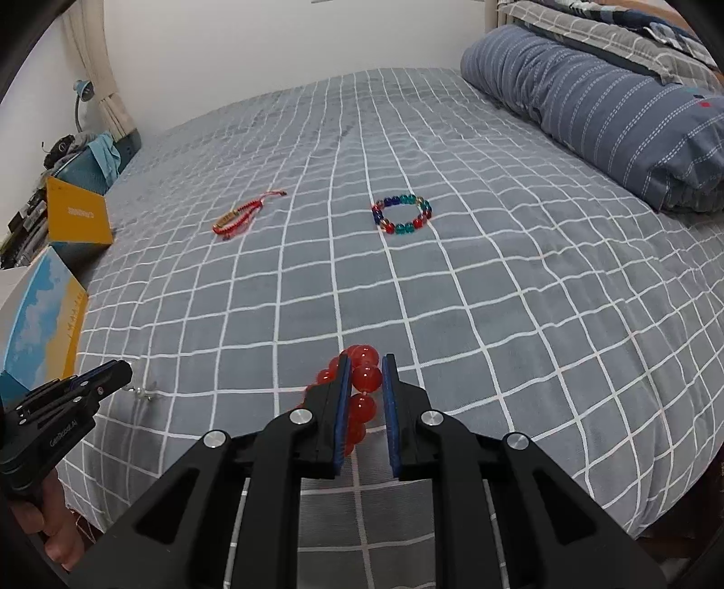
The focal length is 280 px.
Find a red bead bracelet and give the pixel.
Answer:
[366, 377]

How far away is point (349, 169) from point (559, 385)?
1.221 feet

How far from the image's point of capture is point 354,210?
0.978 ft

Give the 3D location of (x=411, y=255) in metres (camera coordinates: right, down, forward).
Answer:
(0.036, -0.034, 0.240)

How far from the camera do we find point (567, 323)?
180mm

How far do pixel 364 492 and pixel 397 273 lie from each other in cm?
16.4

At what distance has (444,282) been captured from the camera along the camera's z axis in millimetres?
219

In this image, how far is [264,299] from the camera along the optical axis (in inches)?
8.93

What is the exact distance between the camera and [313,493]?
4.98 inches

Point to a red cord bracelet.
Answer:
(240, 215)

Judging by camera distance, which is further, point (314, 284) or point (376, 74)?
point (376, 74)

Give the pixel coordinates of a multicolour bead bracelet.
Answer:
[402,214]

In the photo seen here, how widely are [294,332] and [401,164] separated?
0.299 m

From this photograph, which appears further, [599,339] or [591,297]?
[591,297]

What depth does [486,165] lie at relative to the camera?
1.157 feet

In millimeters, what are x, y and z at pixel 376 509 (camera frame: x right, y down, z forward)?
(4, 116, 119)

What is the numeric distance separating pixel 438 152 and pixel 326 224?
0.829 ft

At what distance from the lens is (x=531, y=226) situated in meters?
0.251

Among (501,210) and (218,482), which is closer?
(218,482)

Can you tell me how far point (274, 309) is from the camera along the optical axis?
0.219 m
